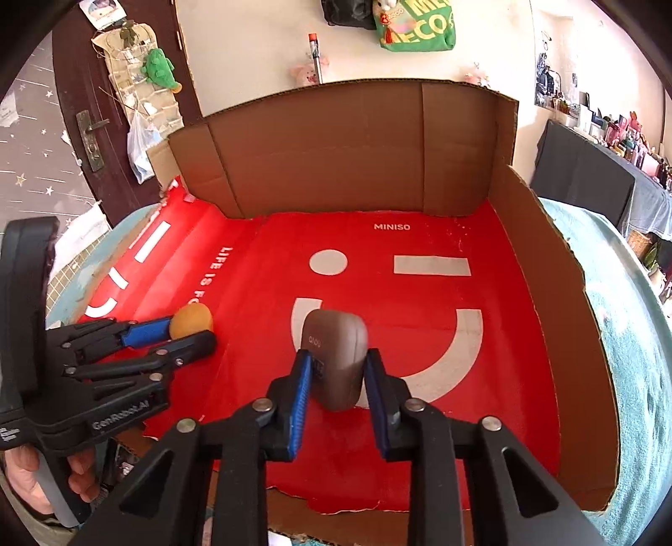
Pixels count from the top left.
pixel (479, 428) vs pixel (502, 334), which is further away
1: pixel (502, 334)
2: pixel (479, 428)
1

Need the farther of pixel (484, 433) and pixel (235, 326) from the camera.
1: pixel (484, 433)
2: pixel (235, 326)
2

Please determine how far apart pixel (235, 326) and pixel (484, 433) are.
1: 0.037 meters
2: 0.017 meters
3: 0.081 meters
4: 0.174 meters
4

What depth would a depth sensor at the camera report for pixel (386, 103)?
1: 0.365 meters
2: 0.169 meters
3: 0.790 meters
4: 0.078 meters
2

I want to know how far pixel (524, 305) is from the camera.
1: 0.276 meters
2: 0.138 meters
2

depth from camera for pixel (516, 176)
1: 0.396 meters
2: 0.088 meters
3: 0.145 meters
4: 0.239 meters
3

